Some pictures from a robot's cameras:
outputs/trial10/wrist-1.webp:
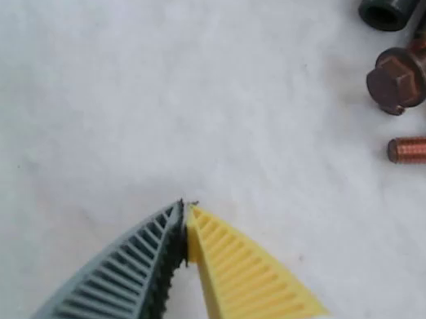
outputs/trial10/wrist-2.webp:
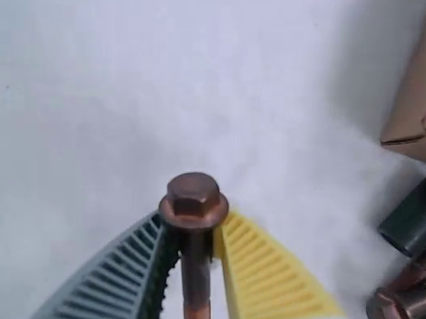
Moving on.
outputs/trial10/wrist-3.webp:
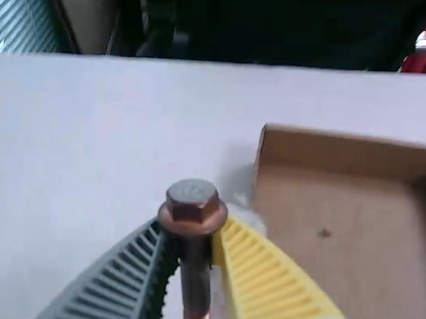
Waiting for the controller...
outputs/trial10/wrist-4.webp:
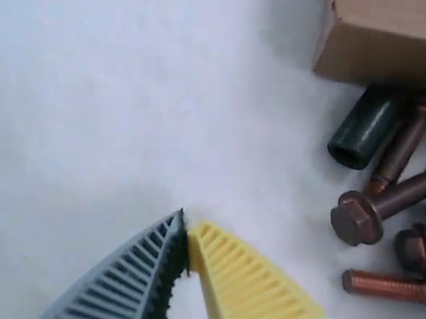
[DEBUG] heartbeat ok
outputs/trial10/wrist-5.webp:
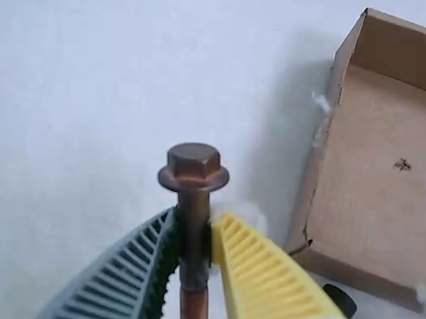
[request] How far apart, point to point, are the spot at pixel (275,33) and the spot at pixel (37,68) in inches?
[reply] 6.9 inches
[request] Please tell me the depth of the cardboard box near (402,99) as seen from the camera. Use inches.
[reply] 10.5 inches
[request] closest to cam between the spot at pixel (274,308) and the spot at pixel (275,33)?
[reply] the spot at pixel (274,308)
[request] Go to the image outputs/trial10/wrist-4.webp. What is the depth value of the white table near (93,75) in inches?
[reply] 7.2 inches
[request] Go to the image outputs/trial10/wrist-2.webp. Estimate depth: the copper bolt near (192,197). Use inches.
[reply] 4.3 inches
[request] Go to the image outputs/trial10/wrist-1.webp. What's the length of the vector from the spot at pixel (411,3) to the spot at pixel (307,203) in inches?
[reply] 3.3 inches
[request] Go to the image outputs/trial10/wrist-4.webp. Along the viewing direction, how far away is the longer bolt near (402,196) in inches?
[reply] 6.0 inches
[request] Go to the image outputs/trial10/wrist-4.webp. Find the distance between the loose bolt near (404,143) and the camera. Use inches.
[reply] 6.4 inches
